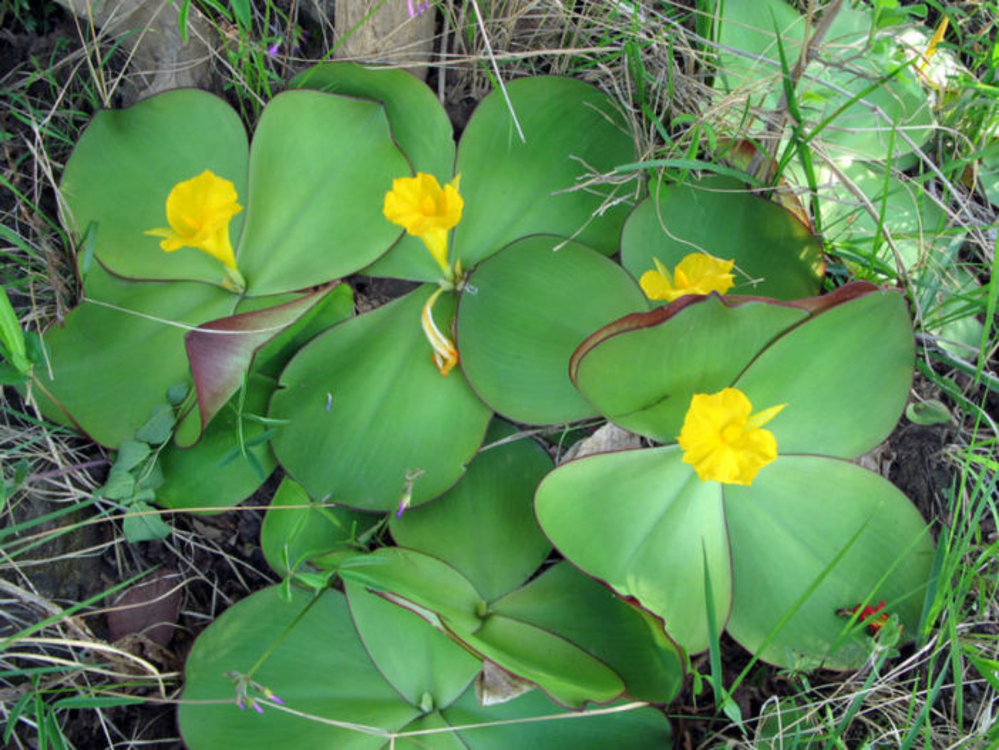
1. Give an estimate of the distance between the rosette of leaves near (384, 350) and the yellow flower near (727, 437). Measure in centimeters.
~23.7 centimeters.
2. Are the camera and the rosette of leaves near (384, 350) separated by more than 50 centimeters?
Yes.
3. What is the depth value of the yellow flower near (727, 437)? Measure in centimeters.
~54.6 centimeters.
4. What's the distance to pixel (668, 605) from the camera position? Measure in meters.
~0.603 meters.
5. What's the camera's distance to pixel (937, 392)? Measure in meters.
~0.703 meters.
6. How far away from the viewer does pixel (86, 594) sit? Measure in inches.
~26.8 inches.
